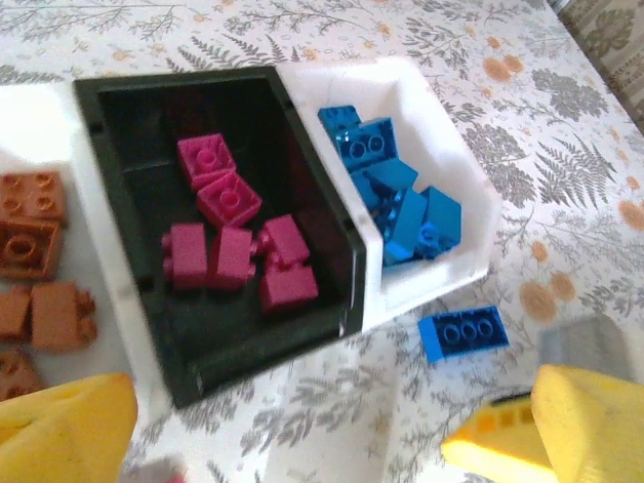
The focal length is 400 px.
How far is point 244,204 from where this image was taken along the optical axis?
0.925 ft

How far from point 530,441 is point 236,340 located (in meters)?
0.173

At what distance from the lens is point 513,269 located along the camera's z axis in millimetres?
366

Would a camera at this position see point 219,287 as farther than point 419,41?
No

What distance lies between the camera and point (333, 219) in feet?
0.768

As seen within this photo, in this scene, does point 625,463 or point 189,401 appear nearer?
point 625,463

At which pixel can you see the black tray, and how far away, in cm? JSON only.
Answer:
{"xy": [137, 120], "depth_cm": 24.5}

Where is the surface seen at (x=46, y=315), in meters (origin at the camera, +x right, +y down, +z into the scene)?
(-0.140, 0.038, 0.202)

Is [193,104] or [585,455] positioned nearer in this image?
[585,455]

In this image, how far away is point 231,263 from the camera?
24.4 centimetres

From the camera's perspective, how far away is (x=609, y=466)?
69 mm

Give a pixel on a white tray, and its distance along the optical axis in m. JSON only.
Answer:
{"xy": [40, 110], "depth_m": 0.210}

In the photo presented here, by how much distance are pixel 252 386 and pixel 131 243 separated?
120 millimetres

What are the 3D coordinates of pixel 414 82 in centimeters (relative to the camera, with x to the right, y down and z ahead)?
(7.3, -12.5, 31.3)

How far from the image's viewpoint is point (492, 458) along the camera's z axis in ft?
0.663

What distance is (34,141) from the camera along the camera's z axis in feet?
0.736

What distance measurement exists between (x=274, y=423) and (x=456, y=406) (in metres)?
0.136

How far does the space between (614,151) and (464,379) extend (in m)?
0.409

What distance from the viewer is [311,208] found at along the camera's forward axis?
9.94 inches
